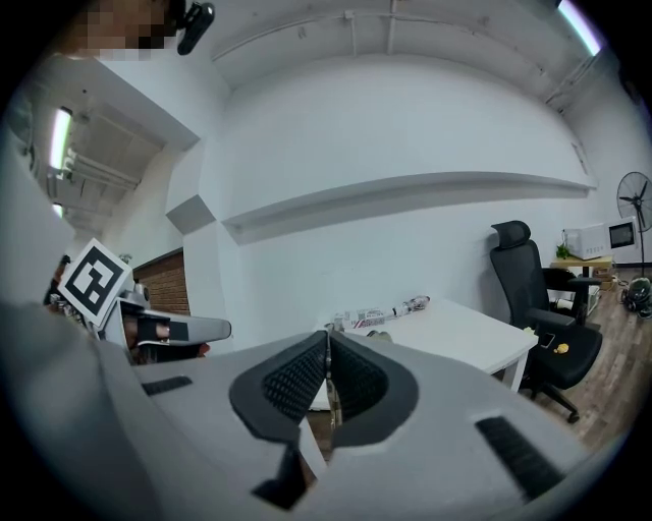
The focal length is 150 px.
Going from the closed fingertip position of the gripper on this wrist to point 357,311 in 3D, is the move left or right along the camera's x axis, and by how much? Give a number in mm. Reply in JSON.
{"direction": "right", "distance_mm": 183}

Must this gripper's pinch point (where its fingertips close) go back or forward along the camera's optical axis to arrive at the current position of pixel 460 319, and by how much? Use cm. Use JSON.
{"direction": "forward", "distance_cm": 40.8}

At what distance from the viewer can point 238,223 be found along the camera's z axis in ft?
3.254

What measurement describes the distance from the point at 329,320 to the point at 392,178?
2.893 ft

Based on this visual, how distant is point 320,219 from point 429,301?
0.831 m

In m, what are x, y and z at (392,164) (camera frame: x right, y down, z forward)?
(0.364, -0.510, 0.732)

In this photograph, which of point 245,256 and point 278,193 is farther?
point 245,256

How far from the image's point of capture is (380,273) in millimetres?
867

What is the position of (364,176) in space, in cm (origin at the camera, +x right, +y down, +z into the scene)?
(20.1, -42.9, 75.3)

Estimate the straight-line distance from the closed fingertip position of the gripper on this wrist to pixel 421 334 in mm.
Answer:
612

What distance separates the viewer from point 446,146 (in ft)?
2.240

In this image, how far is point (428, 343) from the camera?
17.25 inches

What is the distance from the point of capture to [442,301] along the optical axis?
764 mm

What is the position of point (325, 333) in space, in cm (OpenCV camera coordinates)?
(-0.1, 5.5, 10.3)

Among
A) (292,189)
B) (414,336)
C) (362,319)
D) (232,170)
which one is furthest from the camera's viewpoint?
(232,170)

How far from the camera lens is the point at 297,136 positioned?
0.833m

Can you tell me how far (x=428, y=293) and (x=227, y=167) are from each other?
1595 millimetres

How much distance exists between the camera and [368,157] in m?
0.755

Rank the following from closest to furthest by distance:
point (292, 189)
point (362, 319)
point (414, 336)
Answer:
1. point (414, 336)
2. point (362, 319)
3. point (292, 189)

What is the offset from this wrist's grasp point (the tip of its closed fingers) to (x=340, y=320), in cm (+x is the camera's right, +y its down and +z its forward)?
(8.2, 28.0, 66.4)

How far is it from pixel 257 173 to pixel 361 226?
0.739 m

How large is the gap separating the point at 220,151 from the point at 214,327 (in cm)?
138.5

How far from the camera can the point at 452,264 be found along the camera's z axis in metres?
0.793

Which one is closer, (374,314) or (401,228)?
(374,314)

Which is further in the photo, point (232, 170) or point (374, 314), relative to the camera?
point (232, 170)

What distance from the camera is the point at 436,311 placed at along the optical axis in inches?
26.01

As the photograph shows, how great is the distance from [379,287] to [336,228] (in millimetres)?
437
